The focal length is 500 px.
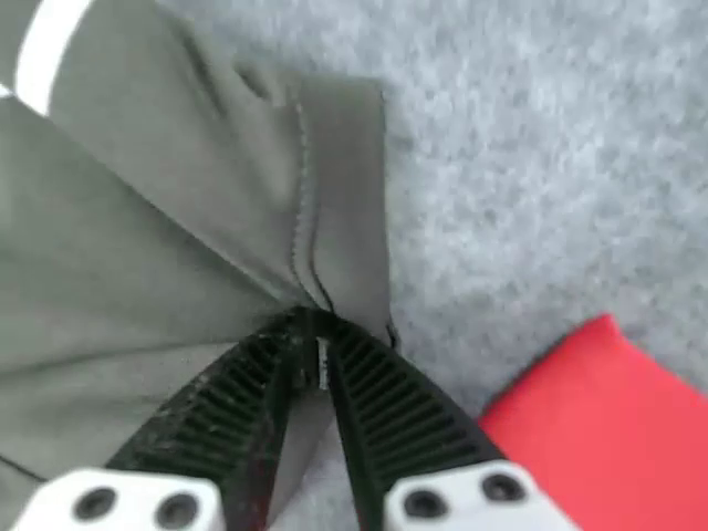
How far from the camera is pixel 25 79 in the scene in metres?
0.097

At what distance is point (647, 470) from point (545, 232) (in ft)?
0.206

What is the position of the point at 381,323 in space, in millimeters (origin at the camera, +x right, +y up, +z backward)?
(8, -16, -123)

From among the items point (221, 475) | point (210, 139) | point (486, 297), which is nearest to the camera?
point (221, 475)

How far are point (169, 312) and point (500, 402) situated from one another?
0.285 feet

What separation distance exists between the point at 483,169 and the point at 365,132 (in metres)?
0.028

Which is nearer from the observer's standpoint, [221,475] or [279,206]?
[221,475]

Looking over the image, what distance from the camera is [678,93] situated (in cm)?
10.5

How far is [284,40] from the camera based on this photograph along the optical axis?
0.100 meters

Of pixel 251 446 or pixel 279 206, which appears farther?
pixel 279 206

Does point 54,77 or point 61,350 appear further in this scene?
point 61,350

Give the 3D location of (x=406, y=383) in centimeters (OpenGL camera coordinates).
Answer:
(1.2, -2.5, -10.1)

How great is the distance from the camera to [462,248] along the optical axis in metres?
0.119

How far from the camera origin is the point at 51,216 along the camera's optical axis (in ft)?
0.362

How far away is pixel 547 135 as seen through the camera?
0.356ft

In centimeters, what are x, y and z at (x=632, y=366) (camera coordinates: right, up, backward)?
(6.4, -2.4, -11.4)

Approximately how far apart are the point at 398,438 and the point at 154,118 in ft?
0.251

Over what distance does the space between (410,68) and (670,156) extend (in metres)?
0.061

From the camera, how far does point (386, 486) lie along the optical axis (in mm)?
80

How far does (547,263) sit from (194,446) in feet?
0.287

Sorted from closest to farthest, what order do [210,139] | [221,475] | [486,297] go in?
[221,475], [210,139], [486,297]

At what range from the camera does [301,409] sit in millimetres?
128

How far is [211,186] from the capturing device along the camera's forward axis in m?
0.106
